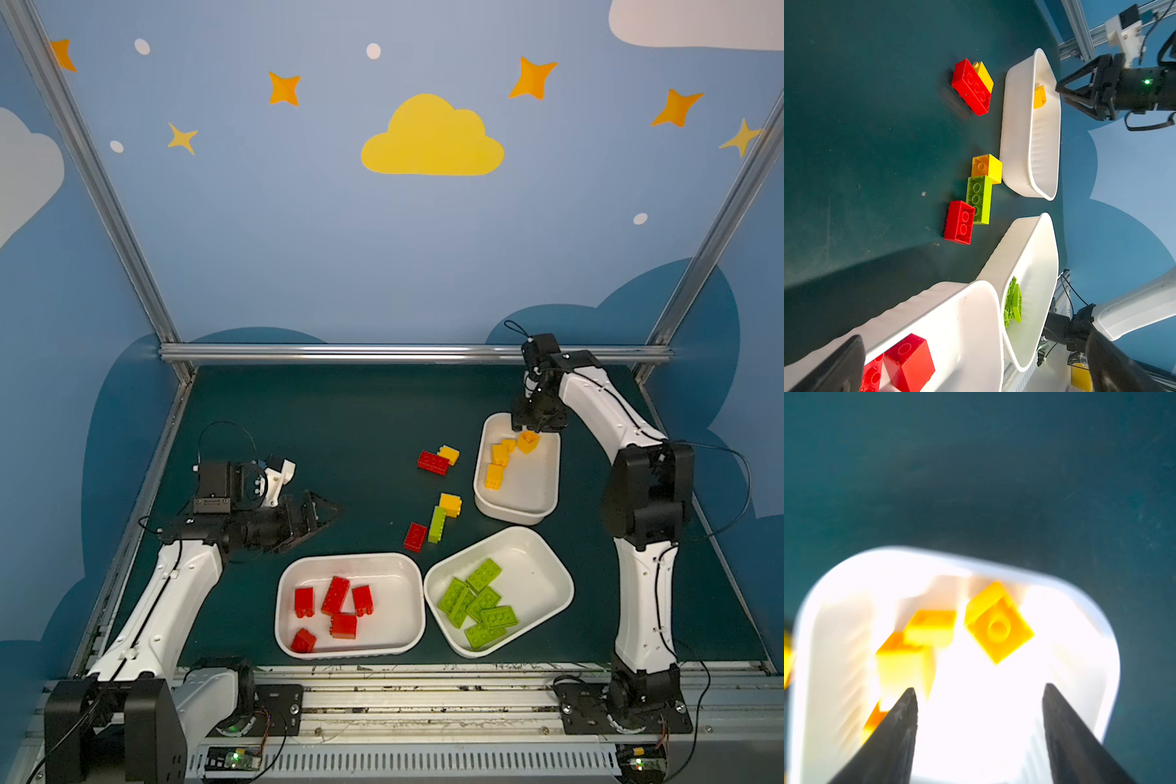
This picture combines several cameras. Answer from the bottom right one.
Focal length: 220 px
Input: Sighting down the gripper, is the yellow brick at 997,624 within 1 in of that line? Answer in JSON.
Output: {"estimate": true}
